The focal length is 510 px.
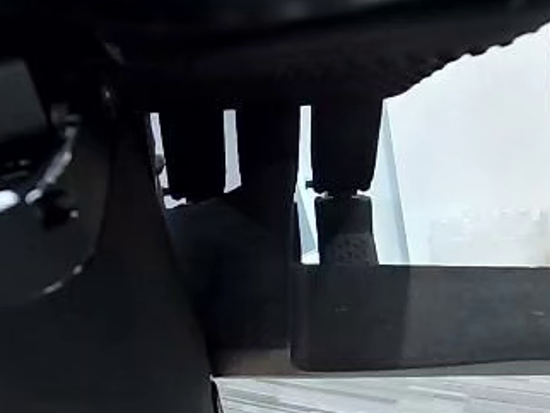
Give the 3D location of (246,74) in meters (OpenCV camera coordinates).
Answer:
(-0.004, -0.016, 0.065)

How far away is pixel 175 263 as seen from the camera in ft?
0.247

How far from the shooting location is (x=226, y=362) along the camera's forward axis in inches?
3.76

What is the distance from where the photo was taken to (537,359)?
0.100 metres

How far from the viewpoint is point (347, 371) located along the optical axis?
98mm

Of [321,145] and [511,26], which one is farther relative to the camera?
[321,145]

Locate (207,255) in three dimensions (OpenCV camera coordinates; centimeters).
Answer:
(-1.3, 0.9, 9.8)

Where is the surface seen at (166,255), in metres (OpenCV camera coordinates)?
(-0.016, 0.007, 0.073)

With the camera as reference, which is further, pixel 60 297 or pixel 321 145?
pixel 321 145

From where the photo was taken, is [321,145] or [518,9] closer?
[518,9]

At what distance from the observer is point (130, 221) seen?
6.5cm

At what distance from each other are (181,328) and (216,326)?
1.8 centimetres

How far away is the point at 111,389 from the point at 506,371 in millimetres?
72

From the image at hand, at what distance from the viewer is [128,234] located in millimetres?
65

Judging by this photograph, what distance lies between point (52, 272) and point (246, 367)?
1.95 inches

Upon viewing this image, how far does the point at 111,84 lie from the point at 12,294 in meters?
0.028

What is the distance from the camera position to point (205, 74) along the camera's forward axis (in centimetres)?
6.2

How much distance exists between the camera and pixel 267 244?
0.325 ft

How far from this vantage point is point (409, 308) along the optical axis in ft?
0.330
